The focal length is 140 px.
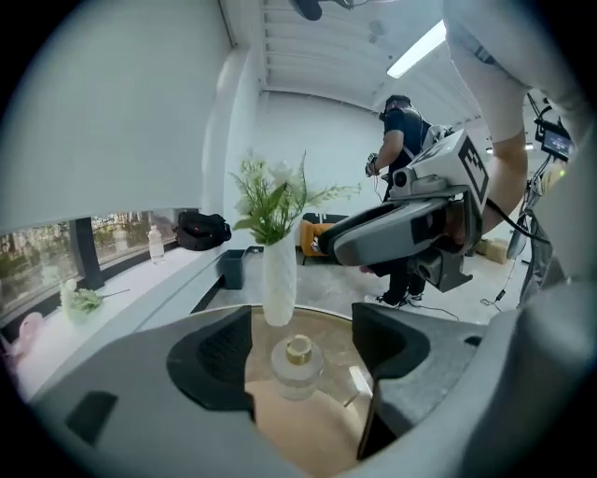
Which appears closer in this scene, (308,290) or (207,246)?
(207,246)

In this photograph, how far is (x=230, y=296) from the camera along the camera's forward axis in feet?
3.30

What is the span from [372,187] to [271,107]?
2.26m

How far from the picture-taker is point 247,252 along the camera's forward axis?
2.04 m

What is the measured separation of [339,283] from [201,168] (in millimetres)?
1677

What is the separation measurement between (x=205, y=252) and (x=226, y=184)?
0.65 meters

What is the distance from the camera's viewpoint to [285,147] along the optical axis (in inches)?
80.04

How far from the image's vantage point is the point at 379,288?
4.205ft

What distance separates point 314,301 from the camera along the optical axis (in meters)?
1.08

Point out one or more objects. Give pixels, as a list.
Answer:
- container [298,364]

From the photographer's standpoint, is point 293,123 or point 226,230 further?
point 293,123

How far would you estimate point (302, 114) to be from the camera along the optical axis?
75.89 inches

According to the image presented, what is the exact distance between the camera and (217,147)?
1007mm

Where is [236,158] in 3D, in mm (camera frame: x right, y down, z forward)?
(-676, -827, 1287)

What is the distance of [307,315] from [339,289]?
3.382 ft

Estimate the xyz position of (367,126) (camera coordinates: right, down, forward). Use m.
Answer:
(1.268, -2.091, 2.101)

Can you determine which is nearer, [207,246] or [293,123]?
[207,246]

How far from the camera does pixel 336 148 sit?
213.6cm
